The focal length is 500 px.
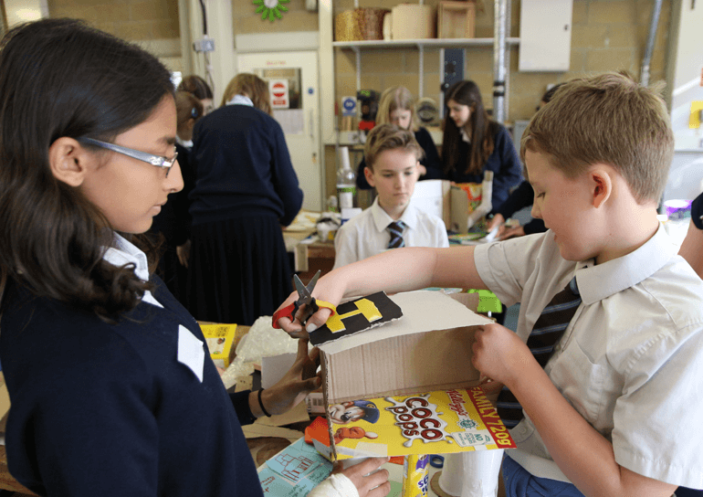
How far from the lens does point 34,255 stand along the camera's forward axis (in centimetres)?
57

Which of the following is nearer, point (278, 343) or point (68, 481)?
point (68, 481)

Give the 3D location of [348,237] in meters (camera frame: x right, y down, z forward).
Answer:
(-0.01, -0.05, 2.19)

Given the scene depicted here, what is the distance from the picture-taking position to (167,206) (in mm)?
2709

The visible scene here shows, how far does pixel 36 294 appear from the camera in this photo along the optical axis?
589mm

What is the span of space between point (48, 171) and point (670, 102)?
215 inches

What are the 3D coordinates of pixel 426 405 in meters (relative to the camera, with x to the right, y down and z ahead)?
(0.12, 0.26, 0.82)

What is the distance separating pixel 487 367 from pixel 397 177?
1.48 metres

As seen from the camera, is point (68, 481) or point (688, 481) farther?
point (688, 481)

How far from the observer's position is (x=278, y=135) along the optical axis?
8.21 ft

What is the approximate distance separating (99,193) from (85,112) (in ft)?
0.33

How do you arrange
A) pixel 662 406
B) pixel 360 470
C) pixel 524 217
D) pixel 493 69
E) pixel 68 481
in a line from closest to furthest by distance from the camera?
pixel 68 481, pixel 662 406, pixel 360 470, pixel 524 217, pixel 493 69

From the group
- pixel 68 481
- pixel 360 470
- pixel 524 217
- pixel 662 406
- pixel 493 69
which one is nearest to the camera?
pixel 68 481

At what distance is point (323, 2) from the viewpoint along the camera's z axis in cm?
505

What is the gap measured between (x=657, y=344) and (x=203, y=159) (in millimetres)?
2205

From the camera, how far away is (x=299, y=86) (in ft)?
17.7

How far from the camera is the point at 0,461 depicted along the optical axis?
3.33ft

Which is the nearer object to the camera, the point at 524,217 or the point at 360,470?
the point at 360,470

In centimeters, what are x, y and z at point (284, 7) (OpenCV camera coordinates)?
(-70, -250, 517)

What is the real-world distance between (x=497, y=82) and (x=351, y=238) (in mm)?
3041

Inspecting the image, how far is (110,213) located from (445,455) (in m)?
0.73

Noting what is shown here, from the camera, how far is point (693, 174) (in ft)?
15.0

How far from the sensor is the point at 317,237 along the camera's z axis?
2.97 m
